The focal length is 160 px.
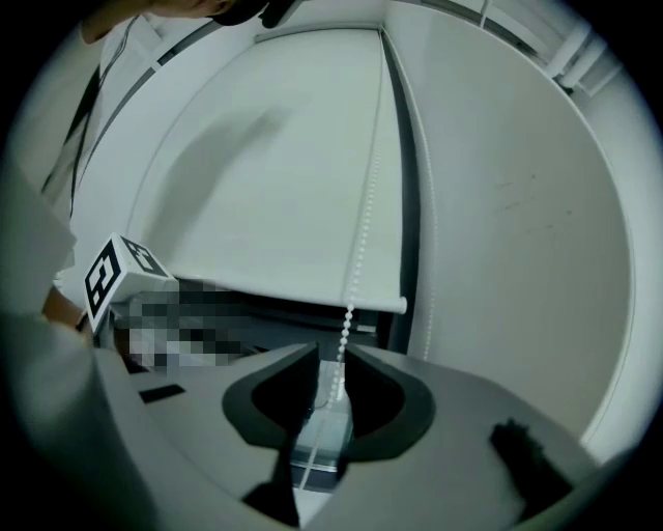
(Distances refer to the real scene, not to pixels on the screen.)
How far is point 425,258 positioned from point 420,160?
18.2 cm

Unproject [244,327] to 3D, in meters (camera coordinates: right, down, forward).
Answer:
(-0.183, 0.128, 0.289)

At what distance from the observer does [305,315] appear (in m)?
0.273

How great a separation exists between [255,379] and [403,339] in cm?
22.7

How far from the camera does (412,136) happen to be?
241mm

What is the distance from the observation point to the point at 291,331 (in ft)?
0.927

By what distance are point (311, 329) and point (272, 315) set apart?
0.078 m

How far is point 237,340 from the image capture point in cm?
28.7

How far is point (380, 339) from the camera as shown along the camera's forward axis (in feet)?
0.858

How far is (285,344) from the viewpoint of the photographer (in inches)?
11.05

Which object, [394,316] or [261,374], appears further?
[394,316]

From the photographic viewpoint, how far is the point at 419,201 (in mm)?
229

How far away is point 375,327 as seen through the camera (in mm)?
258

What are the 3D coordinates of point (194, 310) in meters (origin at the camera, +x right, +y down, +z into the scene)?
(-0.337, 0.109, 0.299)

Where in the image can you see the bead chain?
[363, 228]

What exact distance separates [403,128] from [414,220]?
0.701 feet

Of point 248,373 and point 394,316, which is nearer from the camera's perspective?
point 248,373
